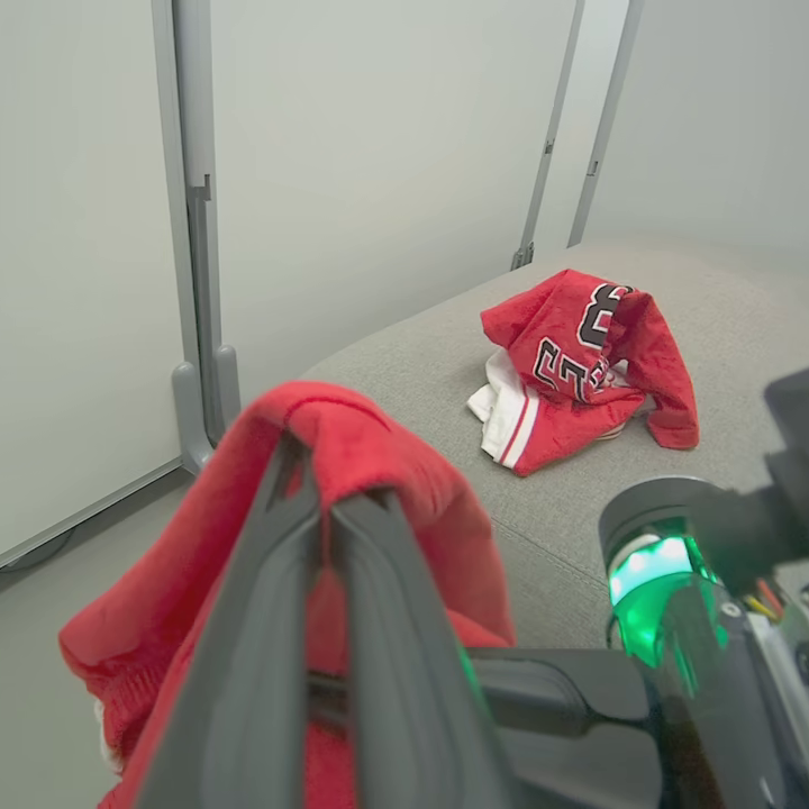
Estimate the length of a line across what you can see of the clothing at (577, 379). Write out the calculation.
True size ≈ 15.5 cm
Opposite edges: (559, 272), (588, 443)
Apparent size = √((588 − 559)² + (443 − 272)²) = 173 px
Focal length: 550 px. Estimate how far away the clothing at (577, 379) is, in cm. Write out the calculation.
Depth = focal length × true size ÷ apparent size = 550 × 15.5 ÷ 173 = 49.3 cm
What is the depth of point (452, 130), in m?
1.112
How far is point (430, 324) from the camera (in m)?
0.707
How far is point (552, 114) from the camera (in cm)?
141.3
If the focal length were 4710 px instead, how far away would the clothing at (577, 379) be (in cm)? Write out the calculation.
Depth = focal length × true size ÷ apparent size = 4710 × 15.5 ÷ 173 = 422.0 cm
